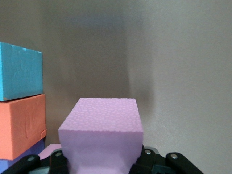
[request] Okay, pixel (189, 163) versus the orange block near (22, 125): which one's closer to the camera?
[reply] pixel (189, 163)
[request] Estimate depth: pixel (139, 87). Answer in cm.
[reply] 18.5
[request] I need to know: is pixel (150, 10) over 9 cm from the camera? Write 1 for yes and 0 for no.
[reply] 1
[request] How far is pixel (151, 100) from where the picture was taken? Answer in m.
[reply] 0.184
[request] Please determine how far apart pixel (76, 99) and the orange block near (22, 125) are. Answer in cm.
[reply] 6.9
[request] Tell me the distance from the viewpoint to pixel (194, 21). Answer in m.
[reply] 0.170
